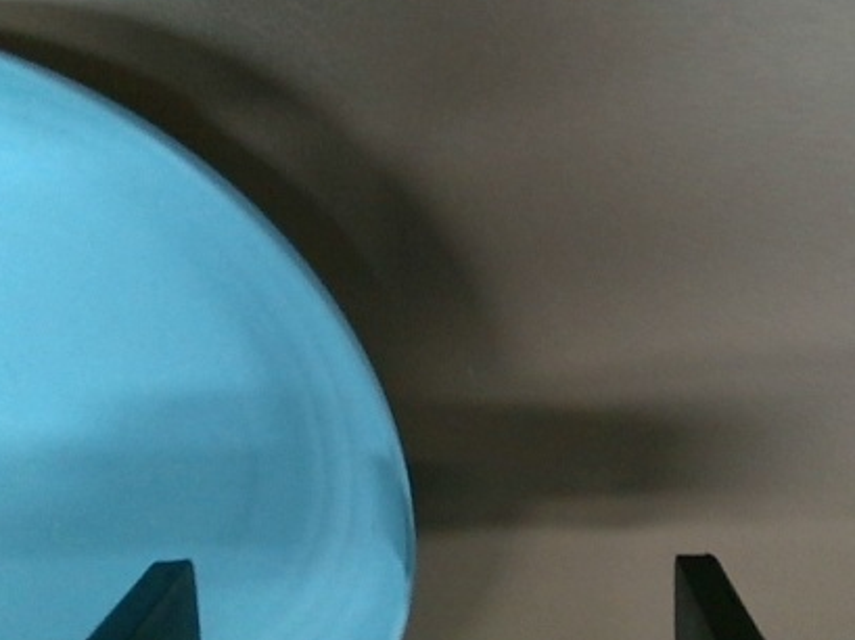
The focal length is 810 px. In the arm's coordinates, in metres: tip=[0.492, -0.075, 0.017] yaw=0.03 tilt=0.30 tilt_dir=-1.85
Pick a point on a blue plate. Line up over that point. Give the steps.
Blue plate: pixel (90, 375)
Where the gripper would land: (454, 489)
Error right in the image ≈ -0.080 m
Error up in the image ≈ 0.029 m
Image right, in the arm's axes = (cos(yaw), sin(yaw)) = (cos(0.03), sin(0.03)) = (1.000, 0.030)
Image up, in the arm's axes = (-sin(yaw), cos(yaw)) = (-0.030, 1.000)
Move = error right · image right + error up · image up = -0.080 · (1.000, 0.030) + 0.029 · (-0.030, 1.000) = (-0.081, 0.027) m
Goal = tip + move = (0.492, -0.075) + (-0.081, 0.027) = (0.411, -0.048) m
Length of the move = √((-0.081)² + 0.027²) = 0.085 m
Lined up to begin with (within 0.02 m)? 0.085 ≥ 0.02, so no
